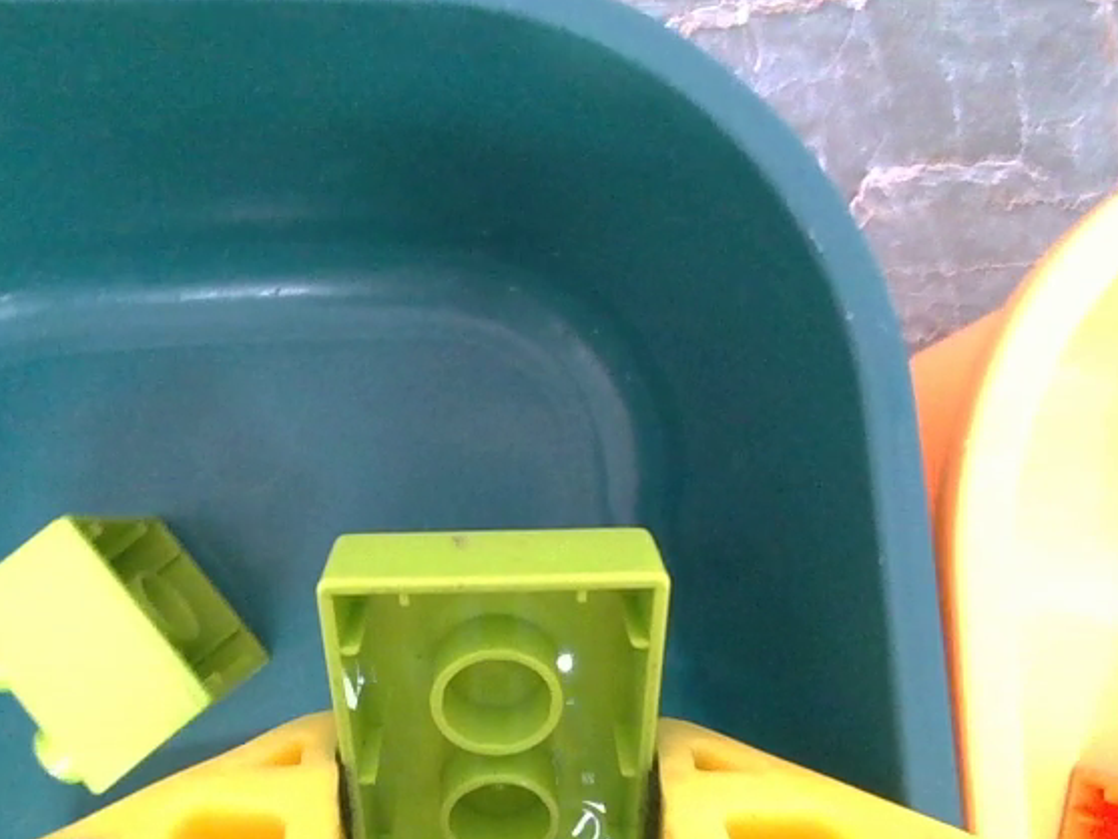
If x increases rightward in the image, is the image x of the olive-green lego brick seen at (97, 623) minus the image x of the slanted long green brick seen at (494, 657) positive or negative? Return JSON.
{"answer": "negative"}
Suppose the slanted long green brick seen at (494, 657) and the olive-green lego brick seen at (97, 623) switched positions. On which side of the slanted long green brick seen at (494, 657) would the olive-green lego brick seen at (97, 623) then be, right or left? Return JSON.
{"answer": "right"}
